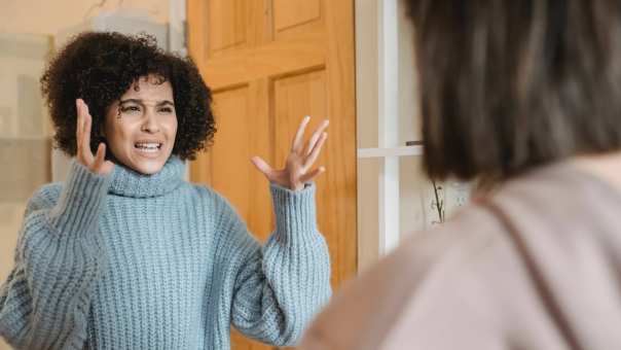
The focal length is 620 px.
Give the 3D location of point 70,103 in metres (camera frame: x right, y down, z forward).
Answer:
(-0.52, -0.15, 1.35)

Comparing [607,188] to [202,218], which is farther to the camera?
[202,218]

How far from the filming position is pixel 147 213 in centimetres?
125

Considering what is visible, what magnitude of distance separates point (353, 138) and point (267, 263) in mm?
423

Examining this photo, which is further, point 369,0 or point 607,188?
point 369,0

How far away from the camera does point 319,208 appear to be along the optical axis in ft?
5.15

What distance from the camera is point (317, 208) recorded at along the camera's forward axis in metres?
1.57

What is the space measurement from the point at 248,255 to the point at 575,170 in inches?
39.2

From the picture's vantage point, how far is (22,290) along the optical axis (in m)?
1.15

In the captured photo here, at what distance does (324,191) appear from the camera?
156cm

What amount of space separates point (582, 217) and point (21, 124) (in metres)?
2.20

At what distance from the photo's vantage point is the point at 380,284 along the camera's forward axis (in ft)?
1.20

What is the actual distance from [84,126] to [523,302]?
92cm

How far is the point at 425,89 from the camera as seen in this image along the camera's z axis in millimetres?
409

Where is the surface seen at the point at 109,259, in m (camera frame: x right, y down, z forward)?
(-0.38, 0.16, 1.18)

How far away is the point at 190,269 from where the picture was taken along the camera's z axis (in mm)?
1246

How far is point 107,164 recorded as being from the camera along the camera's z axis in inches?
44.0

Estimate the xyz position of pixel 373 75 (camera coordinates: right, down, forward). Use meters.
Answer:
(0.15, -0.23, 1.43)

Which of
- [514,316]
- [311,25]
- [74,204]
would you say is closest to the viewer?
[514,316]

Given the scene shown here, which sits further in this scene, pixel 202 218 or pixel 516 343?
pixel 202 218

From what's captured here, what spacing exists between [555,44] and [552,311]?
0.15 meters

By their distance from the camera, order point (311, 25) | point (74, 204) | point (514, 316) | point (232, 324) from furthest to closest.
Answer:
point (311, 25), point (232, 324), point (74, 204), point (514, 316)

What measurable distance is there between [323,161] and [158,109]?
45 cm
